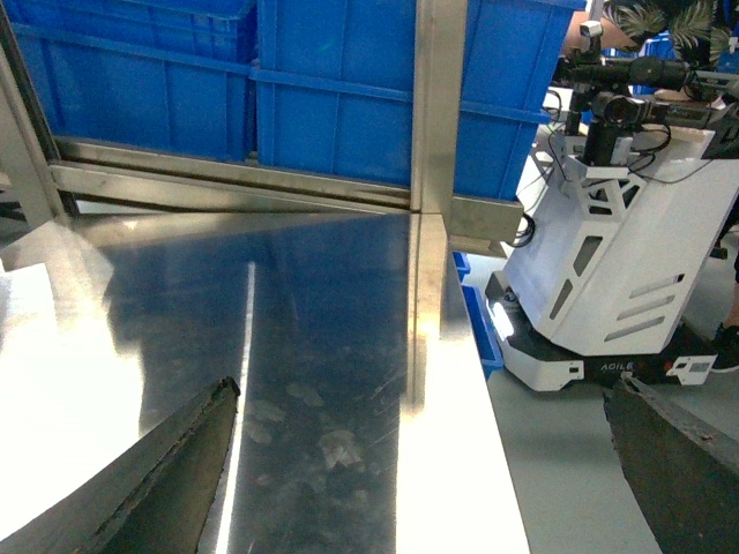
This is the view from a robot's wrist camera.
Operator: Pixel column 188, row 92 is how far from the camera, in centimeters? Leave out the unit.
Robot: 78.4
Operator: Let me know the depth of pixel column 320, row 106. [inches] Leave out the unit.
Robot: 29.1
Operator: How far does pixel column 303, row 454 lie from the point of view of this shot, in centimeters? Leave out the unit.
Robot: 33.8
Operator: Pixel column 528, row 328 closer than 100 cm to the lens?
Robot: nope
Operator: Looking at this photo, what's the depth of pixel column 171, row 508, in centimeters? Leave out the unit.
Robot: 7.8
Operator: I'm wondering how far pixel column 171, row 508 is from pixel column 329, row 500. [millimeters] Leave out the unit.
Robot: 250
